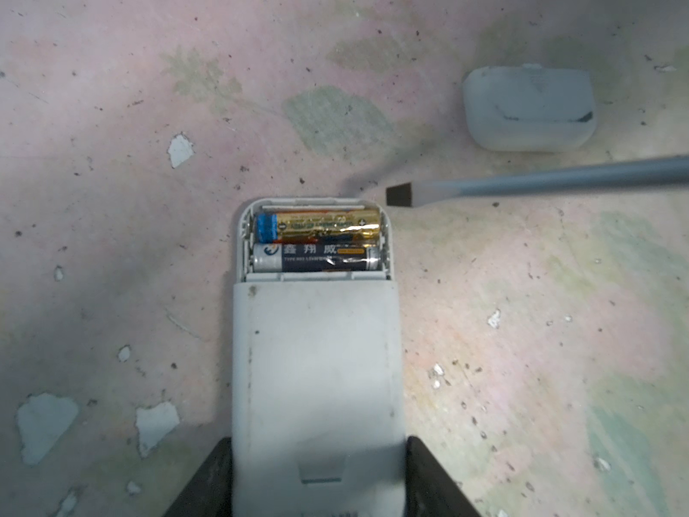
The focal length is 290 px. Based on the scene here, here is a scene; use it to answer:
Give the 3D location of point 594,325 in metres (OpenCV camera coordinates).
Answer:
(0.100, 0.026, 0.126)

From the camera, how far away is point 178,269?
0.333 feet

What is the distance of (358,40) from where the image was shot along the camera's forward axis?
13.7 centimetres

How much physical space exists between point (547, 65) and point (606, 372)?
5.08 inches

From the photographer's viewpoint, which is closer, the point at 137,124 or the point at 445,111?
the point at 137,124

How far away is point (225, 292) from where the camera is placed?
10.3cm

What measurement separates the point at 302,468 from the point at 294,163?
101 mm

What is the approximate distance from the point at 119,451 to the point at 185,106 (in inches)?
4.78

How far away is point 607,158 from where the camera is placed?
14.6cm

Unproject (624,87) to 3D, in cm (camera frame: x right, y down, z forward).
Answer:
(12.9, -7.4, 15.6)

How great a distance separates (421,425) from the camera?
0.105 metres

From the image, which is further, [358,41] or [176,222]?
[358,41]

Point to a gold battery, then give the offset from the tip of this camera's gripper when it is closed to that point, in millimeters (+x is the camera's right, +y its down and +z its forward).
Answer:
[327,222], offset (3, -69, 12)

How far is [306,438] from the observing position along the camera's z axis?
8.1 cm

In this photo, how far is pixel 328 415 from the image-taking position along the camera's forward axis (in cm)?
8.3

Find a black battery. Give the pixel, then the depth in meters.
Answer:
[318,261], 0.098 meters

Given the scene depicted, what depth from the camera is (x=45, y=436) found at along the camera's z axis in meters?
0.082

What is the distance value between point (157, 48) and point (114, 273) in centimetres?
8.9

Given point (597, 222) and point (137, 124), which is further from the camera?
point (597, 222)

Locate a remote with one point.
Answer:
(316, 366)
